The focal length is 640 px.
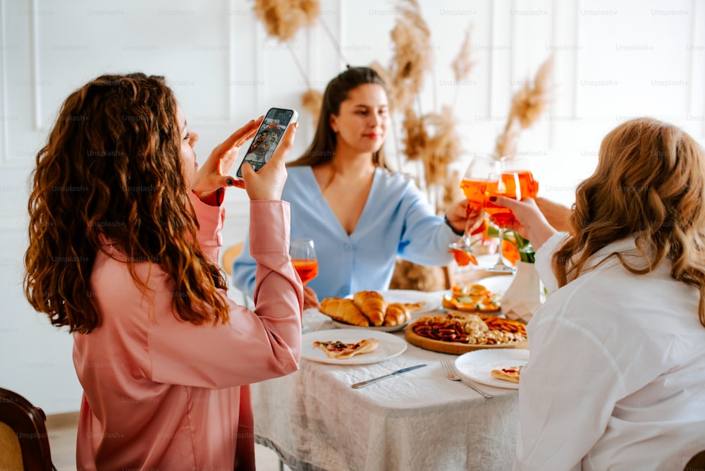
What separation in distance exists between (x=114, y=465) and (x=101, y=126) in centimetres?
64

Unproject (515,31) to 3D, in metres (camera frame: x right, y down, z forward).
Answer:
(1.09, -1.36, 4.30)

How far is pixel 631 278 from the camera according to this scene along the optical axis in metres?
1.15

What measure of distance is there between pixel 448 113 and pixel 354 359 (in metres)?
2.80

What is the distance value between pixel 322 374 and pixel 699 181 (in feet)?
2.84

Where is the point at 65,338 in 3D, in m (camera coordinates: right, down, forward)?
(-1.46, 0.52, 3.28)

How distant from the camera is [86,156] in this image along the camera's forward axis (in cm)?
109

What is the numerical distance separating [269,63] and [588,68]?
7.59 feet

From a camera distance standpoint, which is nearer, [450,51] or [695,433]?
[695,433]

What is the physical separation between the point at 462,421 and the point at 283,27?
2774 mm

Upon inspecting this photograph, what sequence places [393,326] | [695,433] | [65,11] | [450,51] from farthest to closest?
[450,51], [65,11], [393,326], [695,433]

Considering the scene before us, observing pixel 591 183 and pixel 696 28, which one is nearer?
pixel 591 183

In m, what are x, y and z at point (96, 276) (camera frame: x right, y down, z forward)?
(-0.45, 0.07, 1.12)

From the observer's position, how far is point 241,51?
3.58 m

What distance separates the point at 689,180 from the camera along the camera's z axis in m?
1.18

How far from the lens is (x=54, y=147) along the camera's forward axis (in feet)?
3.64

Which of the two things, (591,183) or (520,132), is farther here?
(520,132)

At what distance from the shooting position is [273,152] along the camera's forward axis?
1.26 m

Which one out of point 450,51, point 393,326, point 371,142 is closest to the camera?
point 393,326

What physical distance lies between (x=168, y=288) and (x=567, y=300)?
707mm

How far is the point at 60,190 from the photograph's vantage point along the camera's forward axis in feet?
3.62

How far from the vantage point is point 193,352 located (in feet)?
3.66

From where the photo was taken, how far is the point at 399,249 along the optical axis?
2758mm
